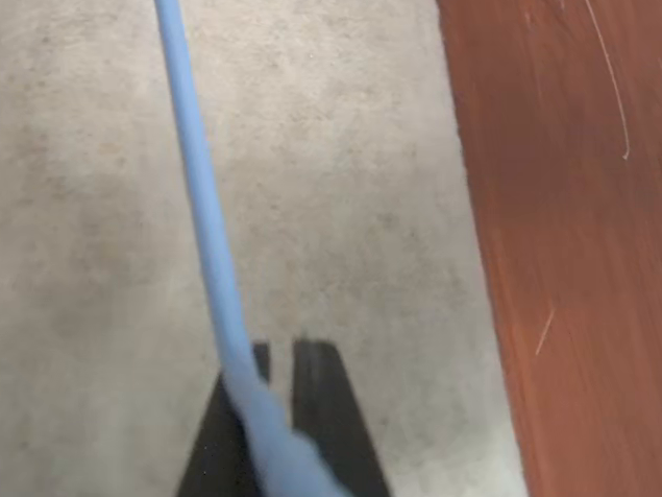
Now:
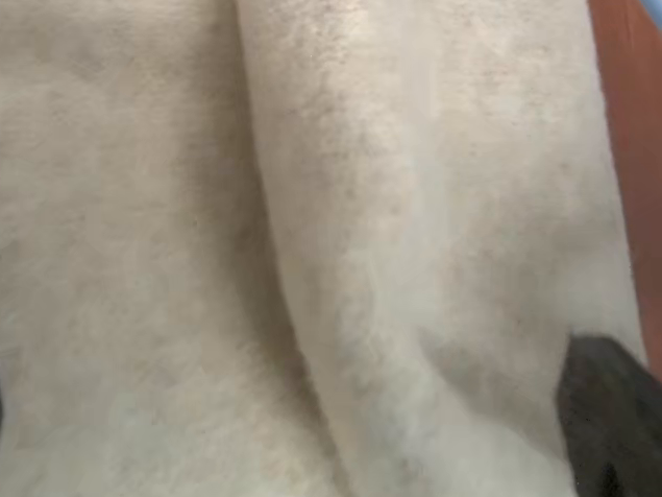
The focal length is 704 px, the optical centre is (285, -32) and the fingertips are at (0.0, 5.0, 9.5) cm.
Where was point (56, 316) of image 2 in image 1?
out of view
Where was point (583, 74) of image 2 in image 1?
[419, 118]
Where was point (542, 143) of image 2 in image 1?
[361, 193]
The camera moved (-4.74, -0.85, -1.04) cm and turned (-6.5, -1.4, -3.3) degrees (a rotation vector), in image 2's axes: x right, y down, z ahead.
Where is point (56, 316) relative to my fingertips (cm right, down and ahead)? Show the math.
In image 1: out of view, so can't triangulate
Estimated depth: about 14.2 cm
Right of the camera: about -4.6 cm
Down from the camera: about 6.6 cm
Offset = (right, down, depth) - fingertips = (-4.6, 6.6, 14.2) - (0.0, 5.0, 9.5) = (-4.6, 1.6, 4.7) cm
Would closing now pinch that exact spot? no
